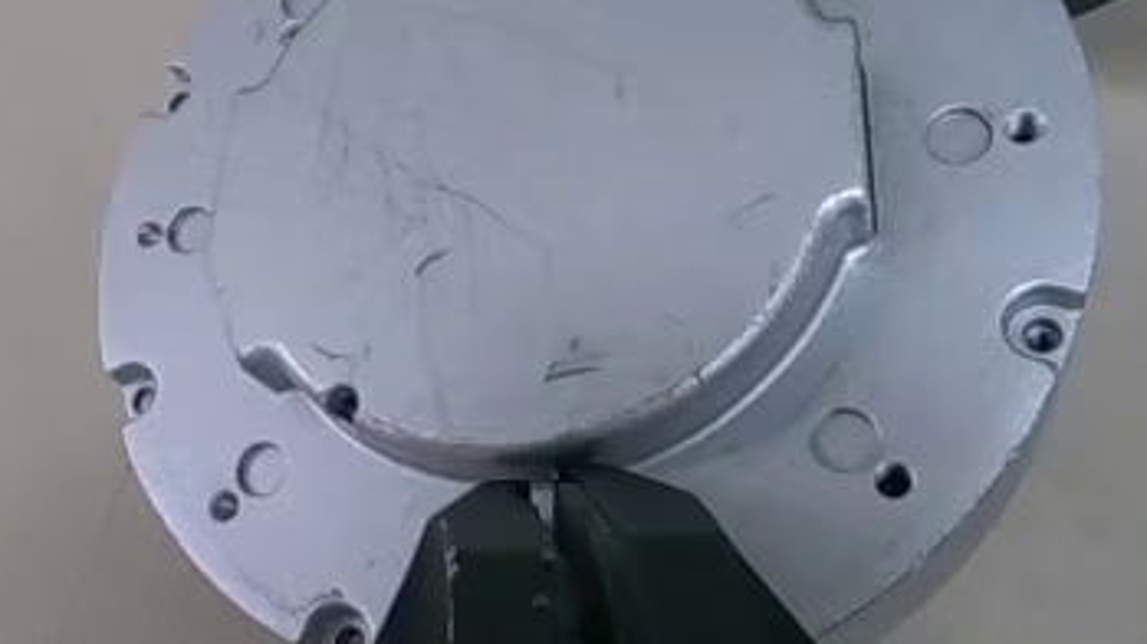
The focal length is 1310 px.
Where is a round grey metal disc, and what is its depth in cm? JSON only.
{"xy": [586, 139], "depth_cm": 10.9}
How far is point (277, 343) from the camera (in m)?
0.112
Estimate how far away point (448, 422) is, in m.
0.103
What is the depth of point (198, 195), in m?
0.123
